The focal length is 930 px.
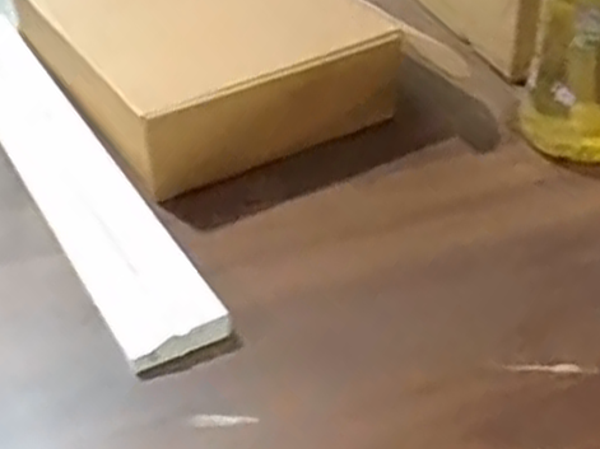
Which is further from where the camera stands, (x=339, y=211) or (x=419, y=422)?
(x=339, y=211)

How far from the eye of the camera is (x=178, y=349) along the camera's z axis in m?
0.63

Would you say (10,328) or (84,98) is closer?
(10,328)

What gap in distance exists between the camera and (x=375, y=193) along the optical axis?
780 millimetres

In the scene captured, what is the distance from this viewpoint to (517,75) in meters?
0.91

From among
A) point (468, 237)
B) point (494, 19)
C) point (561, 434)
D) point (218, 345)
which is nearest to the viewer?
point (561, 434)

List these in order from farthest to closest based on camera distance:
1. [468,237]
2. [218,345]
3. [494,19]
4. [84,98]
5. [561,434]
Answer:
[494,19] → [84,98] → [468,237] → [218,345] → [561,434]

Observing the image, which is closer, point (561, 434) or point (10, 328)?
point (561, 434)

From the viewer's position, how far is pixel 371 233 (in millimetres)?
729

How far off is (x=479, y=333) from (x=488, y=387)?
0.05m

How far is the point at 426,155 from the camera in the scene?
0.83 metres

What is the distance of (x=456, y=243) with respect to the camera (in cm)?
72.2

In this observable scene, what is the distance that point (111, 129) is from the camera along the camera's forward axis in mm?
806

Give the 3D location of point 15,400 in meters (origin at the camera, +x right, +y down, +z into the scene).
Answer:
(-0.188, 0.116, 0.610)

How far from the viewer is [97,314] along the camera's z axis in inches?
25.87

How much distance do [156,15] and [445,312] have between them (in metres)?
0.47

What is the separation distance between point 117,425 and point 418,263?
254 mm

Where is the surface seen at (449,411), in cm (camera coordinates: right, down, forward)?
(9.5, 12.0, 59.4)

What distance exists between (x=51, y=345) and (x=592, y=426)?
1.195ft

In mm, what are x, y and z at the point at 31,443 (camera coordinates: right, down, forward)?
(-171, 139, 585)

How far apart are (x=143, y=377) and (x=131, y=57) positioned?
1.339 ft

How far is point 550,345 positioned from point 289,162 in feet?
1.19

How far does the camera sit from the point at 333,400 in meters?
0.61
